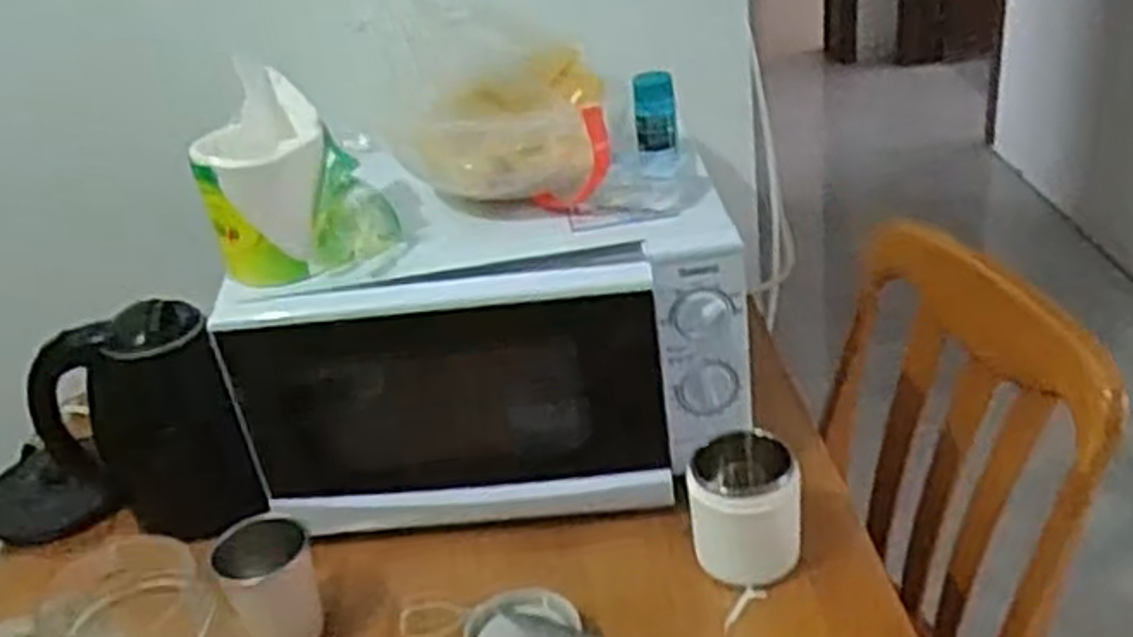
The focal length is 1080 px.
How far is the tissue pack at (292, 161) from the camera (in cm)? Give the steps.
Opposite edges: (234, 63), (380, 258)
True span ~ 20.9 cm
Apparent span = sqrt((380 - 234)**2 + (258 - 63)**2) = 244 px
Distance from the camera = focal length * true span / apparent span = 1080 * 20.9 / 244 = 92.5 cm
